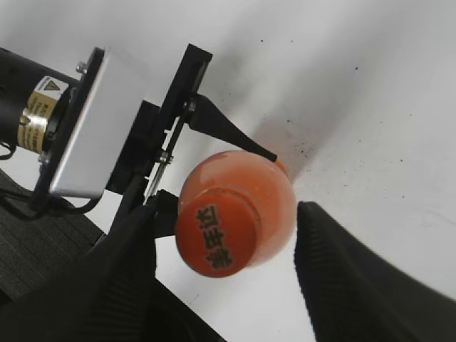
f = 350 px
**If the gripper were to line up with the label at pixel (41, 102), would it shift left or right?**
left

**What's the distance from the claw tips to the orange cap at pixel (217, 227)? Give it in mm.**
3 mm

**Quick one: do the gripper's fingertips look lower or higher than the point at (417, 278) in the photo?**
higher

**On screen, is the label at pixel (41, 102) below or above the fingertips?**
above

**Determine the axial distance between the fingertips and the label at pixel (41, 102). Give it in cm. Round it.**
11 cm

